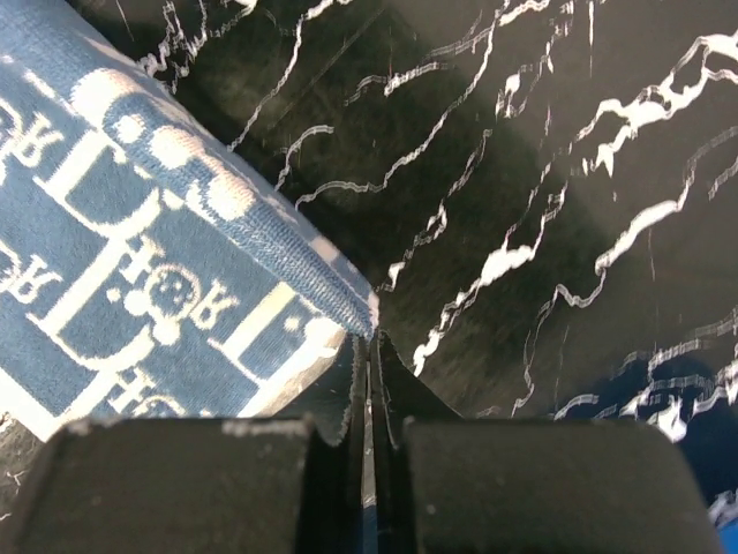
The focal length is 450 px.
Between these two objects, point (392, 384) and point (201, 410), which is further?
point (201, 410)

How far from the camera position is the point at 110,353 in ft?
0.738

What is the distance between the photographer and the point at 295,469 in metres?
0.035

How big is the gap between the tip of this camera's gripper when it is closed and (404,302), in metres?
0.080

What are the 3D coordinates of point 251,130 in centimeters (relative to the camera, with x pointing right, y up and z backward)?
(-5.9, 7.3, -21.7)

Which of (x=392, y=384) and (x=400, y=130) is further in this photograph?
(x=400, y=130)

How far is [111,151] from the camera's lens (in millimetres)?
210

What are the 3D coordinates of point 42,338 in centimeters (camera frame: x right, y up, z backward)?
(-16.6, -2.8, -22.4)

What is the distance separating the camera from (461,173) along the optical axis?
0.218 m

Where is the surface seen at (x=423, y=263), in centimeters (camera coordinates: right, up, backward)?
(2.5, 0.9, -22.4)

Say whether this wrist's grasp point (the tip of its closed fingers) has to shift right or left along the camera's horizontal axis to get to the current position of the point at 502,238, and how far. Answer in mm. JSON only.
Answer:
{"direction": "right", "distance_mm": 65}

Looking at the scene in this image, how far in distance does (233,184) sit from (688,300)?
8.71 inches

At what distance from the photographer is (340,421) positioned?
0.076 meters

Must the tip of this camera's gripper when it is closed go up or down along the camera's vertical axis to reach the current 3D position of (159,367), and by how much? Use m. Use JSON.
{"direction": "down", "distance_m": 0.023}

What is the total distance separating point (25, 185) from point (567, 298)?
0.880ft

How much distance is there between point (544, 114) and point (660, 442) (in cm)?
21.1

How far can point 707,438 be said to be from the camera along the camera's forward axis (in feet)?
0.762

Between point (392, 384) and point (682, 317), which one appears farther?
point (682, 317)

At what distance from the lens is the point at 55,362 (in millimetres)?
225

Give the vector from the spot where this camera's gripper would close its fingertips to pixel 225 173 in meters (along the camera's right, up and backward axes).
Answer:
(-0.048, 0.055, -0.001)

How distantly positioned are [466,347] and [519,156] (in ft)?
0.319

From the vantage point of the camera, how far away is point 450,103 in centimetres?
21.4

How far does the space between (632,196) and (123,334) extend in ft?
0.851

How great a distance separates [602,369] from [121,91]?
0.791 feet

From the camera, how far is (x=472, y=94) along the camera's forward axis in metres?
0.213
